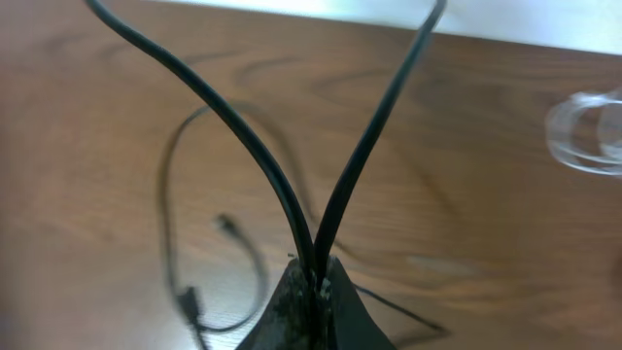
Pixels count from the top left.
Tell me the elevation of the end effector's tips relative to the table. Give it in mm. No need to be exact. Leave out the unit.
309
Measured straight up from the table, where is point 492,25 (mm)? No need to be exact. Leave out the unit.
34
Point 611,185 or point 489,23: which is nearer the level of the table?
point 611,185
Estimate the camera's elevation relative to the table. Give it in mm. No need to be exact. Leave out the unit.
408
